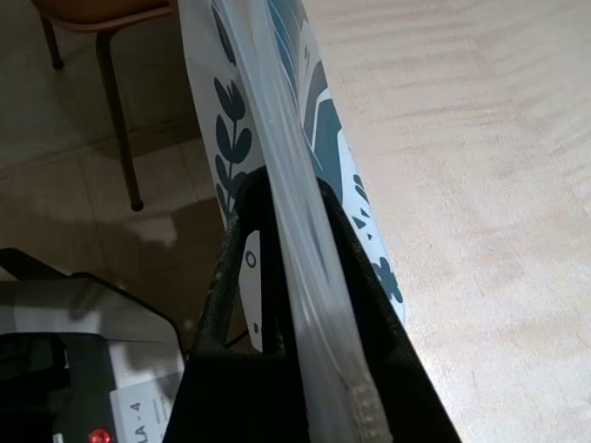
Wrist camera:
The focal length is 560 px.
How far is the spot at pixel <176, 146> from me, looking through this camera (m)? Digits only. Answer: 1.169
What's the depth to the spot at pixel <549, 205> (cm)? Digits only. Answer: 26.2
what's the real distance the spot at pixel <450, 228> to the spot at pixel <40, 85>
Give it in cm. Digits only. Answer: 120.9
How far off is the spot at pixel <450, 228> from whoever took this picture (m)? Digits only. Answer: 0.254
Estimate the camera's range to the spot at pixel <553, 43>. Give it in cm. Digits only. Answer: 30.2
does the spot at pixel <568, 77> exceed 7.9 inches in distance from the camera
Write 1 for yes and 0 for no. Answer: 1
